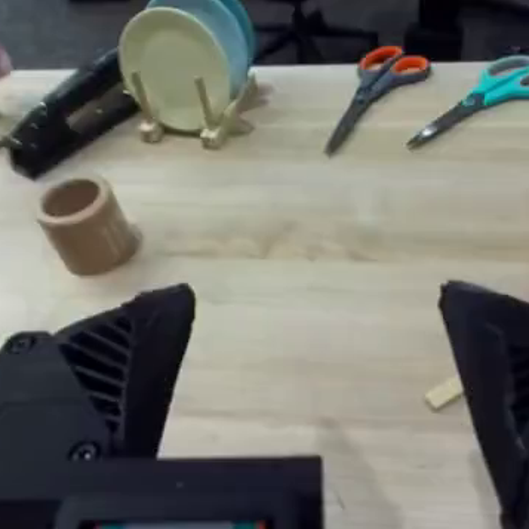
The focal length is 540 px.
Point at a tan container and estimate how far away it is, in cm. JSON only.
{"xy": [91, 233], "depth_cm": 40.6}
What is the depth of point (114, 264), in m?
0.435
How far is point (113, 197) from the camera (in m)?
0.419
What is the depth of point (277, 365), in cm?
36.8
